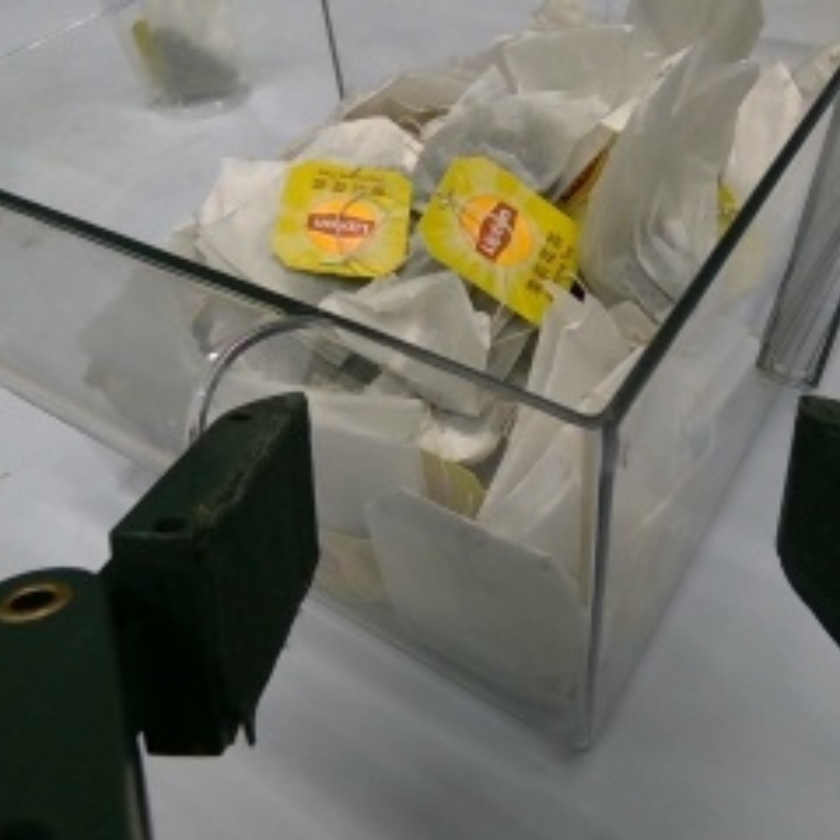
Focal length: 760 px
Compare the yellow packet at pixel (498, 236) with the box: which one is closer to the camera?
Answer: The box.
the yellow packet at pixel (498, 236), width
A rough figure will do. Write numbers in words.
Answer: Three centimetres.
